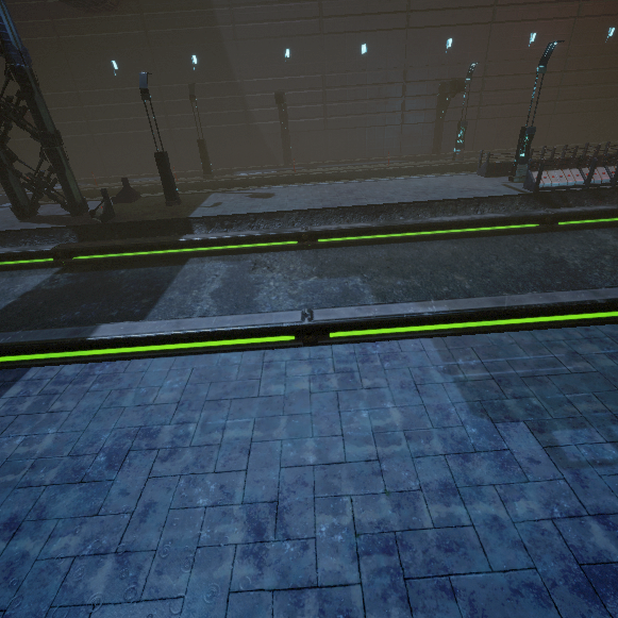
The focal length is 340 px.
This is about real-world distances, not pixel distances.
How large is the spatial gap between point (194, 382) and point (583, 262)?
12.5m

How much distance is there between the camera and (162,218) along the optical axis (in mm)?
15246

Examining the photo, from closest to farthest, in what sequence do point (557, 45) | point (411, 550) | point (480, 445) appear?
point (411, 550), point (480, 445), point (557, 45)

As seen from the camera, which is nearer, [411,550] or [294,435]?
[411,550]

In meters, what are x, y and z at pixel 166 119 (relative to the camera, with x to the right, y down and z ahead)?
(-10.81, -14.47, 25.84)

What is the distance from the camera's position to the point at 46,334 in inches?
323

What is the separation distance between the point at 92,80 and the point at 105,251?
756 inches

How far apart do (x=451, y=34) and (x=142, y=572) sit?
32.1 m

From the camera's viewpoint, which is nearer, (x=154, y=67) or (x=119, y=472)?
(x=119, y=472)

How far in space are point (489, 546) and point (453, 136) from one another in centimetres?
3020

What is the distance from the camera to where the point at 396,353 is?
6080 millimetres

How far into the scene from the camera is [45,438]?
507 cm

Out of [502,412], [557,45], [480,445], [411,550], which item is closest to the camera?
[411,550]

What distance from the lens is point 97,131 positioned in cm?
2616

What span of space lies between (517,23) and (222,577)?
3395 centimetres

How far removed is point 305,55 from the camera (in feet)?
78.7

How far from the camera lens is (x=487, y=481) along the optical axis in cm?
398

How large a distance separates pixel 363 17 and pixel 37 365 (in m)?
27.7

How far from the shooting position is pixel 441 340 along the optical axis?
20.6 ft

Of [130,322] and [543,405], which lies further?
[130,322]

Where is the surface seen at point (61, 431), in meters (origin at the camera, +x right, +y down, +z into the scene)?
(-3.63, 1.79, 5.17)

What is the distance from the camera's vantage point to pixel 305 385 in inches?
219

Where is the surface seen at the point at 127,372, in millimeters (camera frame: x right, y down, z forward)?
(-3234, 1126, 6207)
